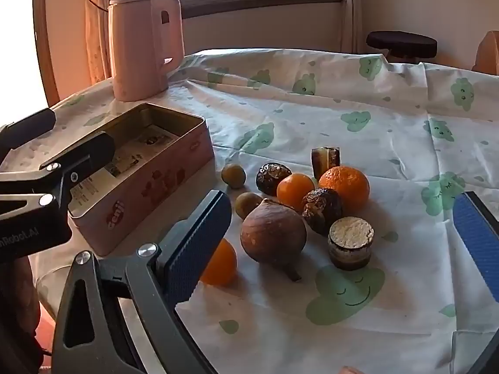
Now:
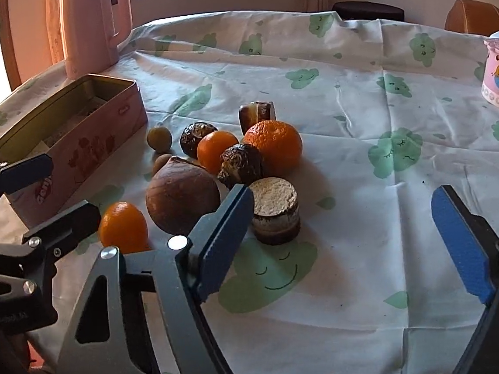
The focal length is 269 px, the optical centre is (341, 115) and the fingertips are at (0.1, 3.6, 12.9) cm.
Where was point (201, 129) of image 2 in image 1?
[276, 171]
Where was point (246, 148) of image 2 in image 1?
[329, 193]
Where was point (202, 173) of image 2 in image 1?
[294, 213]
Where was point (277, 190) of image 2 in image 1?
[357, 227]
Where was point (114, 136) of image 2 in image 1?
[185, 170]
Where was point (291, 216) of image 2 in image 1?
[368, 248]
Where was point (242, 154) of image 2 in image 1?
[327, 198]
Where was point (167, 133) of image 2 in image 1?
[241, 171]
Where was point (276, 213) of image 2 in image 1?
[359, 246]
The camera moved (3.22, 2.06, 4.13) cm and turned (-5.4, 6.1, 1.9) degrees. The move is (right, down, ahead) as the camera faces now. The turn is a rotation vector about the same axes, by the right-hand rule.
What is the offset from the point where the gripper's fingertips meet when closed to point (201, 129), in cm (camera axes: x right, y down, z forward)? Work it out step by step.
Match in image 1: (276, 171)
Lens distortion: too large to triangulate
Estimated depth: about 21.0 cm
Right of the camera: about -12.2 cm
Down from the camera: about 1.2 cm
Offset = (right, down, depth) - fingertips = (-12.2, 1.2, 21.0) - (0.1, 3.6, 12.9) = (-12.3, -2.4, 8.1) cm
Would closing now pinch that exact spot? no
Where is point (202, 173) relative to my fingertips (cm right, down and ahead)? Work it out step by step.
Match in image 1: (294, 213)
Lens distortion: too large to triangulate
Estimated depth: about 14.4 cm
Right of the camera: about -8.4 cm
Down from the camera: about 3.5 cm
Offset = (right, down, depth) - fingertips = (-8.4, 3.5, 14.4) - (0.1, 3.6, 12.9) = (-8.5, -0.1, 1.5) cm
Would closing now pinch that exact spot? no
